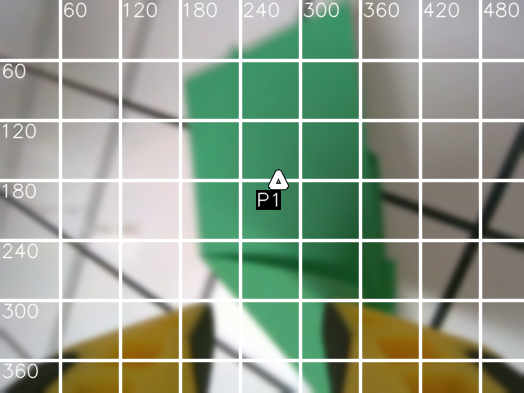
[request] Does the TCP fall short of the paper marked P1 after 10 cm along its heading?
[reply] no
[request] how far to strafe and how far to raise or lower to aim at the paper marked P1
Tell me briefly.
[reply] Roughly 0.6 cm right and 1.3 cm up.
